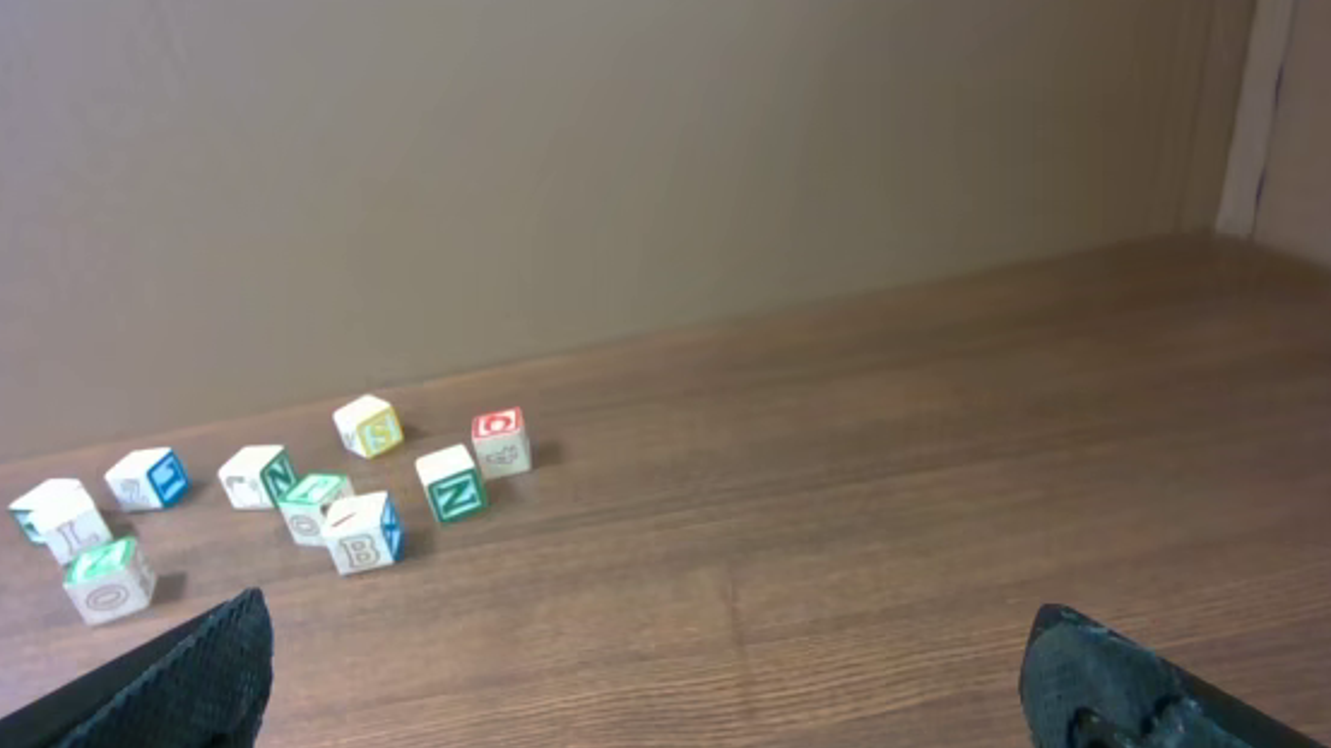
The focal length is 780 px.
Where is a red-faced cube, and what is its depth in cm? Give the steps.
Pixel: (501, 443)
Opposite edges: (494, 412), (508, 475)
Size in the image = √((508 − 494)² + (475 − 412)²) = 65 px
Real size ≈ 4.0 cm
Distance from the camera = focal length × real size / size in the image = 780 × 4.0 / 65 = 48.0 cm
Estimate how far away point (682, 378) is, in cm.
55.9
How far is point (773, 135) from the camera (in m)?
0.582
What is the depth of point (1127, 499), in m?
0.373
